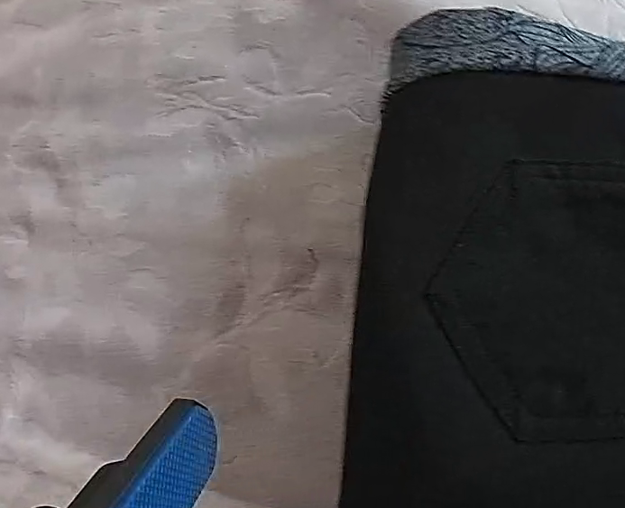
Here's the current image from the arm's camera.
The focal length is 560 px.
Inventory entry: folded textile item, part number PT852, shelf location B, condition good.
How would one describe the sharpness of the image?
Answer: Somewhat soft and blurry
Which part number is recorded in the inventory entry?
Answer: PT852
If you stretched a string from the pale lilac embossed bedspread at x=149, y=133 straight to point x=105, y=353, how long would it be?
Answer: My estimate is 128 mm.
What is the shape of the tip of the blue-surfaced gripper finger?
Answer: Rounded
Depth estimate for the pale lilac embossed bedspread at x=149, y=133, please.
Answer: 318 mm from the camera.
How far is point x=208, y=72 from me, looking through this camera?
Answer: Around 316 mm.
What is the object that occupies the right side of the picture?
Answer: A dark garment with a pocket
